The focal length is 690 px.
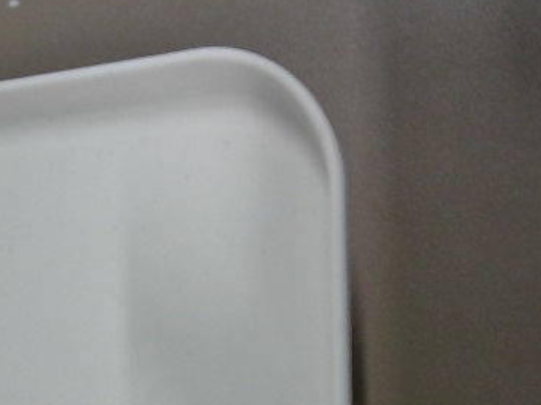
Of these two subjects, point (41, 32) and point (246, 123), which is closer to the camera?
point (246, 123)

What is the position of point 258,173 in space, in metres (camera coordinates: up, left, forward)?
(0.009, 0.004, 0.209)

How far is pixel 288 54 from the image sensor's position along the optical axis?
22.5cm

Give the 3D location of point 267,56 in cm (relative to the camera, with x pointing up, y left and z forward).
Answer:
(4.7, 0.1, 22.7)

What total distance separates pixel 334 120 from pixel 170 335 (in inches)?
3.30

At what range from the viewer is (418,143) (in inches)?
8.33

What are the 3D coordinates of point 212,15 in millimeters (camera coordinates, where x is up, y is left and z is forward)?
(61, 19, 233)

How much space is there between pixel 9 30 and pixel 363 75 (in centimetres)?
12.8

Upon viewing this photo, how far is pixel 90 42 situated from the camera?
24.4 cm

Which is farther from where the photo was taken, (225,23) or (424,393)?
(225,23)

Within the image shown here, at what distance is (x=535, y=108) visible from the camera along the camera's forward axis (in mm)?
204

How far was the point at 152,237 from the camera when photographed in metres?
0.216

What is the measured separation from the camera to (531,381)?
197mm

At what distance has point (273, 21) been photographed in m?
0.227

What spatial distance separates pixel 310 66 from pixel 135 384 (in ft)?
0.372

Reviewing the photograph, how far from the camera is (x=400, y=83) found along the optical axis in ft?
0.704

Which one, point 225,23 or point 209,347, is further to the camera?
point 225,23

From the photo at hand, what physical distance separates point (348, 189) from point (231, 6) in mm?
72

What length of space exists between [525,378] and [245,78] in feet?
0.394

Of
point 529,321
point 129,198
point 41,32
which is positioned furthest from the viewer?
point 41,32

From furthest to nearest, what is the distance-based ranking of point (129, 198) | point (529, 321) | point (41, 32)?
point (41, 32) > point (129, 198) > point (529, 321)

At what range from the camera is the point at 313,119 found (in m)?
0.197
